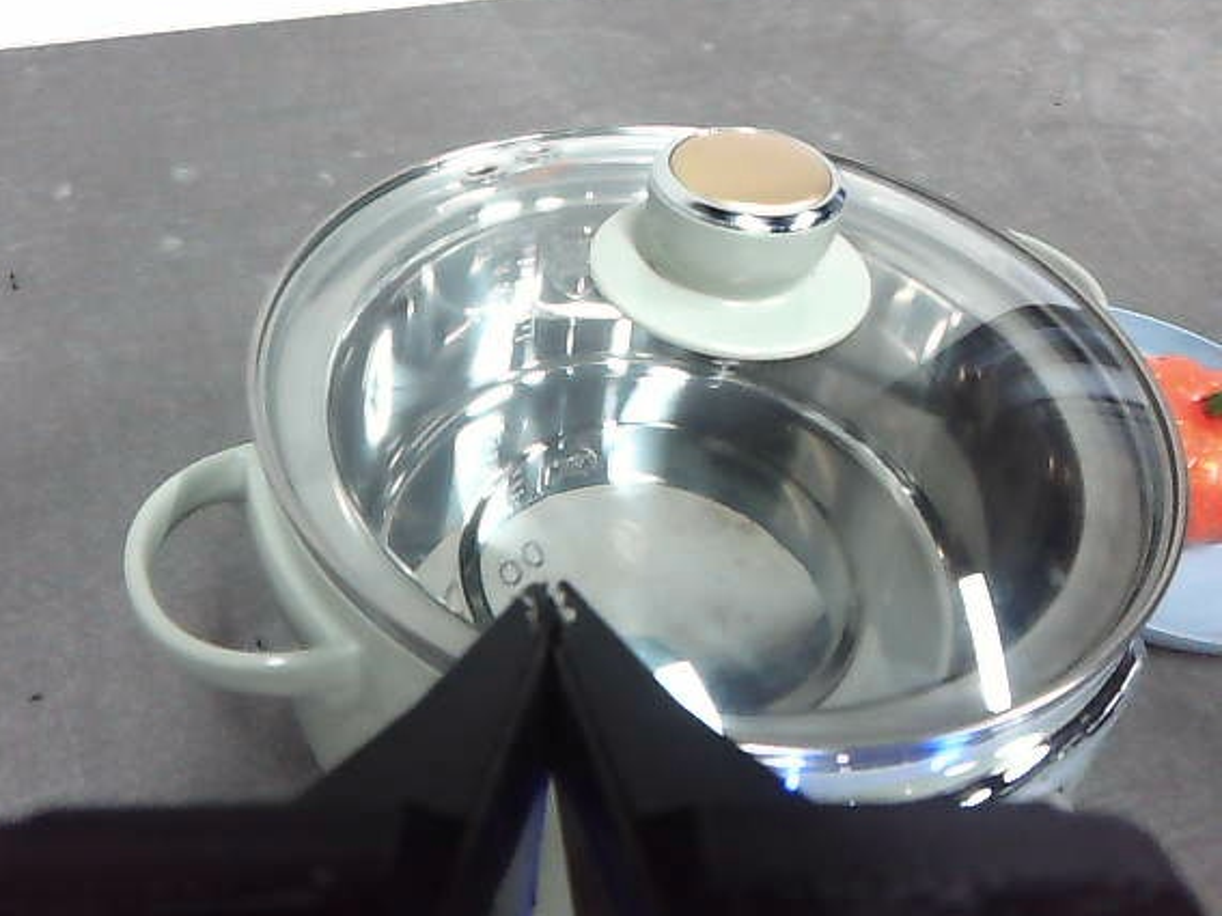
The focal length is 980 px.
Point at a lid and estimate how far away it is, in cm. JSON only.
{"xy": [830, 481], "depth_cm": 34.7}
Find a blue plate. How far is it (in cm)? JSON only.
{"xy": [1186, 621], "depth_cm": 37.2}
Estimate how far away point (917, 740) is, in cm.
18.2
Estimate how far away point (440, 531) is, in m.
0.32
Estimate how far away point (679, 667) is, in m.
0.32
